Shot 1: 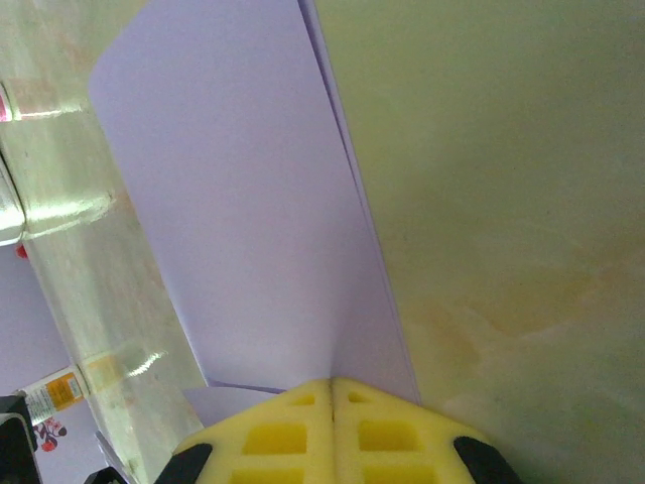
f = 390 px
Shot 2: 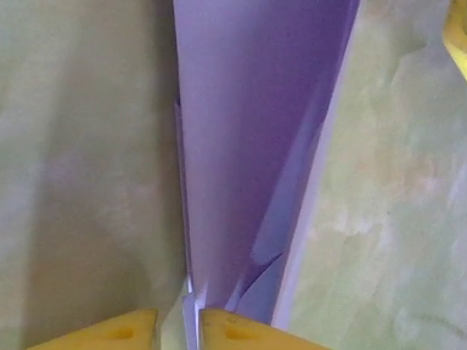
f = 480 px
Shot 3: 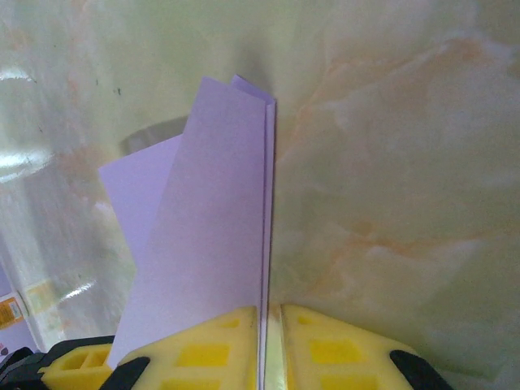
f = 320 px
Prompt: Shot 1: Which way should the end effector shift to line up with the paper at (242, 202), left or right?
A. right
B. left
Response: B

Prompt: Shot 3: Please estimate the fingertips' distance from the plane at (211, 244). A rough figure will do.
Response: 0.03 meters

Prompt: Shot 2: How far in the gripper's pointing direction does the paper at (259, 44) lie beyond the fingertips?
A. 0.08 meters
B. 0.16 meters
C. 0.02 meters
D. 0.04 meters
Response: D

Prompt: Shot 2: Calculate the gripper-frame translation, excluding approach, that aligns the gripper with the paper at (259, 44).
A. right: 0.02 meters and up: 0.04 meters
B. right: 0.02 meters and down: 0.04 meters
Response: A

